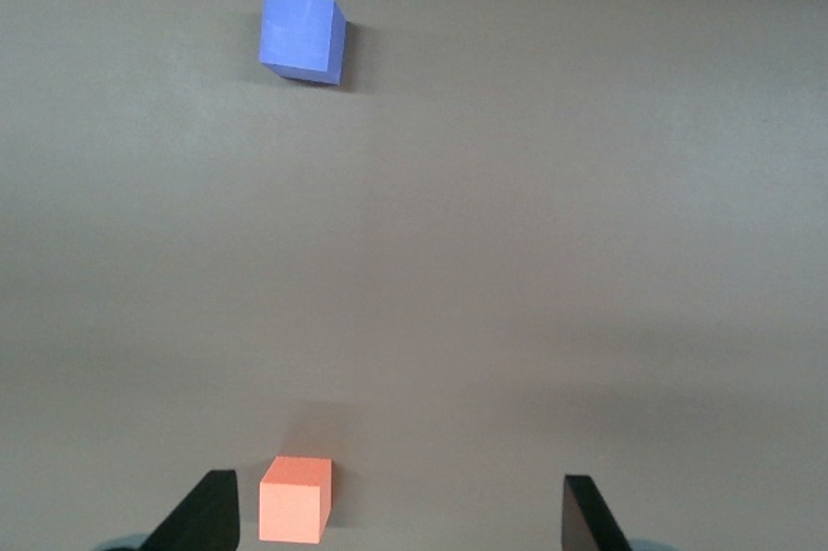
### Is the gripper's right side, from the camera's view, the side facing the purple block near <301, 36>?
no

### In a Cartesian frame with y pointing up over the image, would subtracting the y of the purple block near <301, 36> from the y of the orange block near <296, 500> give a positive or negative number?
negative

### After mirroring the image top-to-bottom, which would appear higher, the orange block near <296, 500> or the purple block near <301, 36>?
the orange block

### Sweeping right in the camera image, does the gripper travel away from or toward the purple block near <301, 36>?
away from

